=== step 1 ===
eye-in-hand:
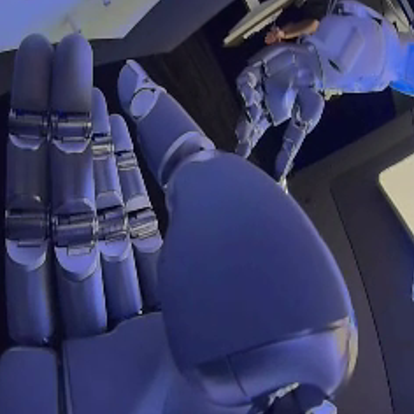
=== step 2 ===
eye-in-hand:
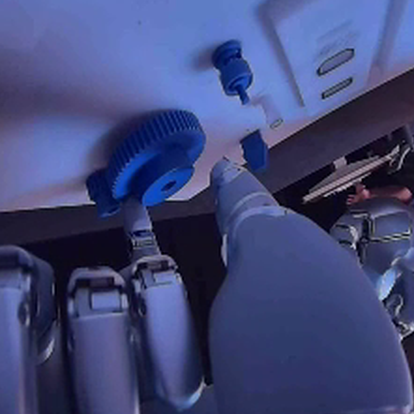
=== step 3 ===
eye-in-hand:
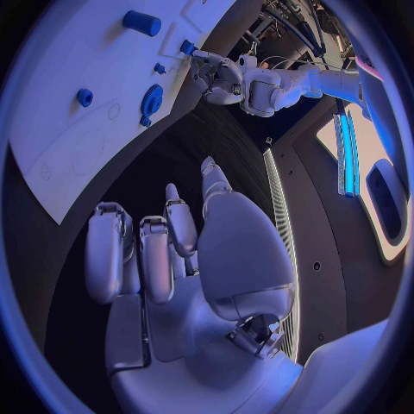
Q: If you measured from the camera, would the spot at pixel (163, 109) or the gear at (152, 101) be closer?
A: gear at (152, 101)
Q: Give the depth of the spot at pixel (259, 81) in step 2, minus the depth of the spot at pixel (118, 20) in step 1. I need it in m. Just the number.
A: -0.132
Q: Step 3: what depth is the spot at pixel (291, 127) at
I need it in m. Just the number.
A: 2.291
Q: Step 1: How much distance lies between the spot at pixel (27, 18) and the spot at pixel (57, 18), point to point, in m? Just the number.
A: 0.039
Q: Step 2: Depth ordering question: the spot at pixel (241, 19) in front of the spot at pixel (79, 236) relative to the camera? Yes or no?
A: yes
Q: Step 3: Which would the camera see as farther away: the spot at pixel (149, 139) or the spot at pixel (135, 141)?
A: spot at pixel (149, 139)
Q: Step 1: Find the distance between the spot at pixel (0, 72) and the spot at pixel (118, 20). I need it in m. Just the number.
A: 0.168
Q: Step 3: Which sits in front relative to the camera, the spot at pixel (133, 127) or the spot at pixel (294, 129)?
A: spot at pixel (133, 127)
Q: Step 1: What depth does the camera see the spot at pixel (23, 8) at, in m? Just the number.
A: 0.124
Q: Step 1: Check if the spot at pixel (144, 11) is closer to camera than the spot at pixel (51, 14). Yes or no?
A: no
